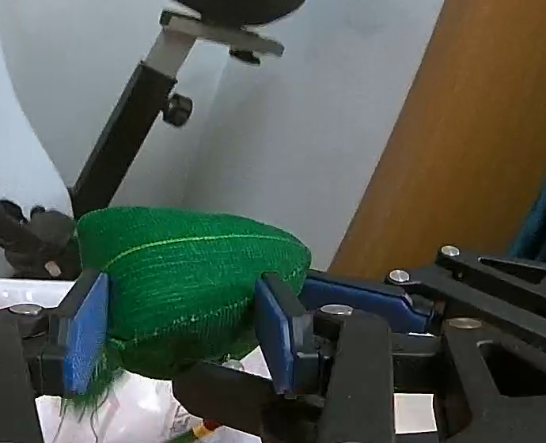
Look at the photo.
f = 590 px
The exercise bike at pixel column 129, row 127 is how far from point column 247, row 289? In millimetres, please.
768 mm.
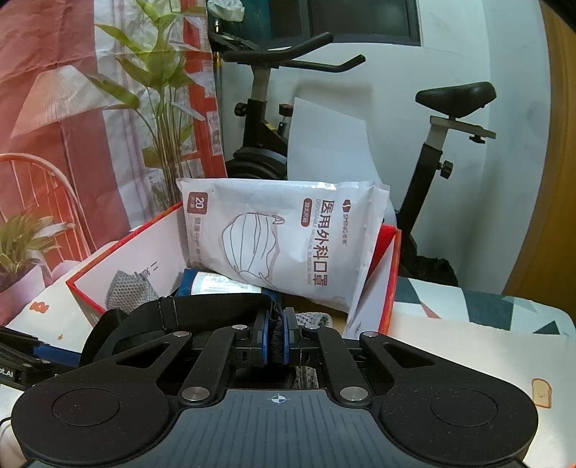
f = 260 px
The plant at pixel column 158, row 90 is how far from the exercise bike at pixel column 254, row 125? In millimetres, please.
373 mm.
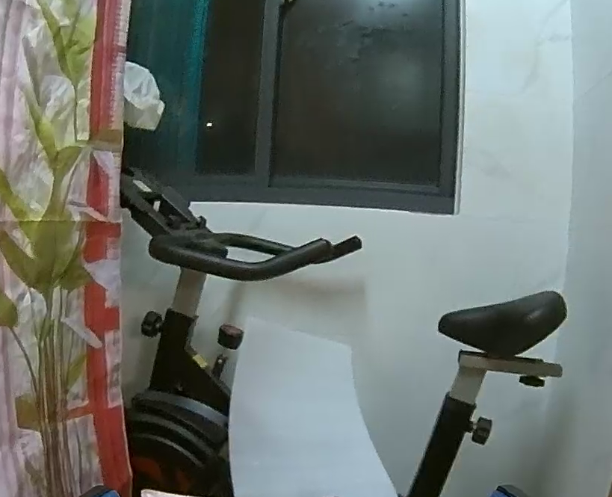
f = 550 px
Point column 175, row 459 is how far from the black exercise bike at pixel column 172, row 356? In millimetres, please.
221 mm.
